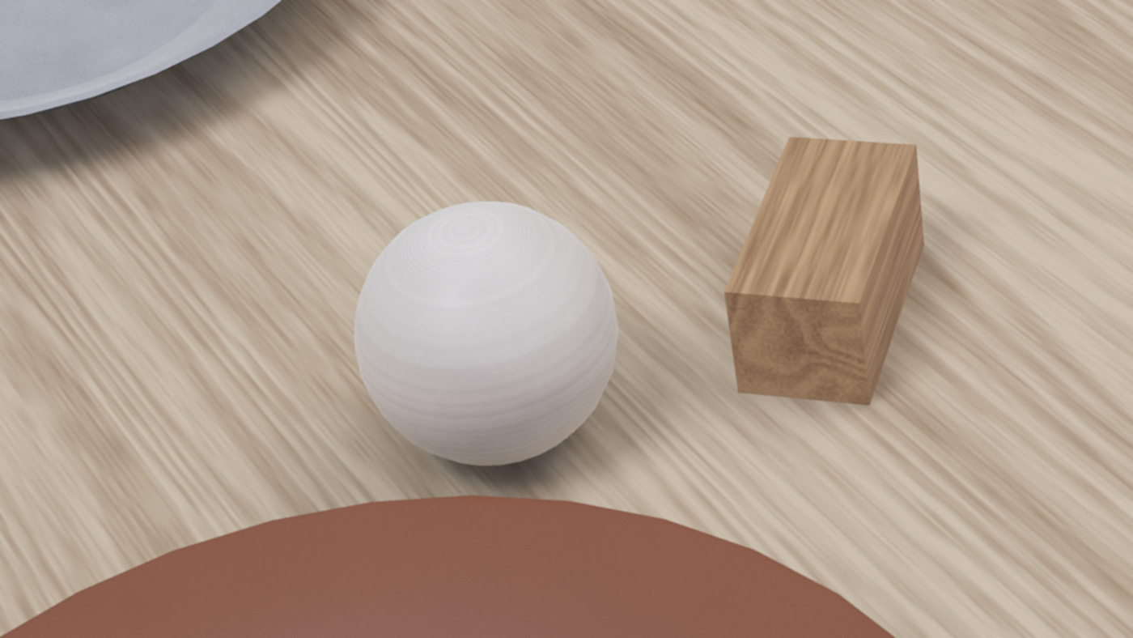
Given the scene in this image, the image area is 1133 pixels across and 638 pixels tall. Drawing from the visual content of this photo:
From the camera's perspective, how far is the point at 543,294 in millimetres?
536

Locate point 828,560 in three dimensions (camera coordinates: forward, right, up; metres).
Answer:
(0.531, 0.053, -0.049)

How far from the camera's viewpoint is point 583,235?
62.8 centimetres

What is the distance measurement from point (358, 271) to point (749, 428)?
11.5cm

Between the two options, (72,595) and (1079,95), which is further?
(1079,95)

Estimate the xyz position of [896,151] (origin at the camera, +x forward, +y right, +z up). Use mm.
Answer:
(588, 73, 37)

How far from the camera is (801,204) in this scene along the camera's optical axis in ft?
1.897

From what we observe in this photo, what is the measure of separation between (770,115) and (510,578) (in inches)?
7.07

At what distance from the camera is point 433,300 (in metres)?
0.534

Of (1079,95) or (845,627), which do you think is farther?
(1079,95)

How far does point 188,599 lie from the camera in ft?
1.731

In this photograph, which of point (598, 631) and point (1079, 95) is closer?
point (598, 631)

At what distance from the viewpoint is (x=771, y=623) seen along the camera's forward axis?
1.636 feet

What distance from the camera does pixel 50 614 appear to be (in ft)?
1.727

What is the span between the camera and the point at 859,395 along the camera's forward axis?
0.565 m

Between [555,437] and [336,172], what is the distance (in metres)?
0.141

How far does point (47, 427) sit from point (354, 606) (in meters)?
0.113
